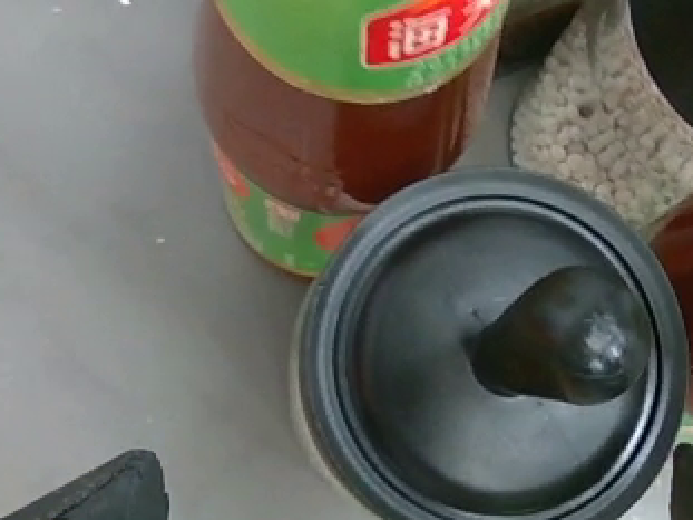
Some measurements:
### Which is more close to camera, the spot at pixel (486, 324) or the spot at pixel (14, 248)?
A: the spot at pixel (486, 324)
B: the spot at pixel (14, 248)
A

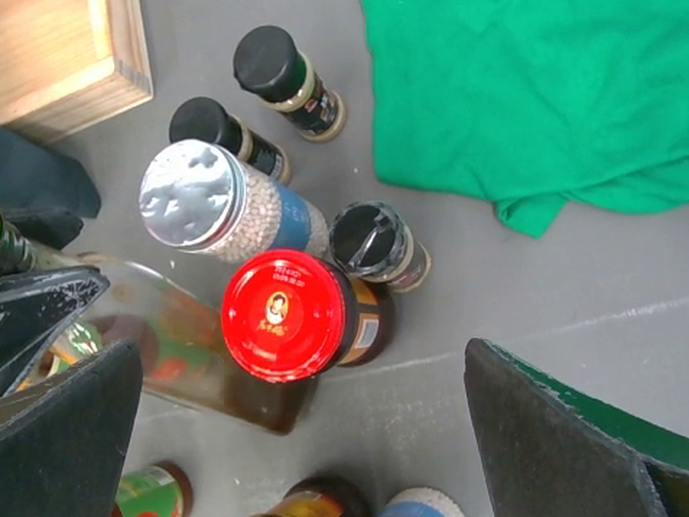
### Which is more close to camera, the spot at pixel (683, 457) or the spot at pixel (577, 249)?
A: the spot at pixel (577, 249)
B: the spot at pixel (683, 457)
B

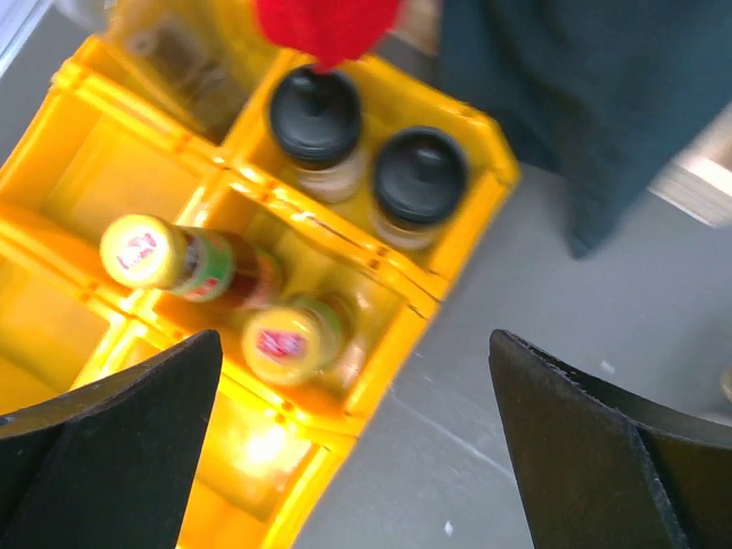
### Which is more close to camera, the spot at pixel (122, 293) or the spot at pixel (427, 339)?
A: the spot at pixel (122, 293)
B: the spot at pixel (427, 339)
A

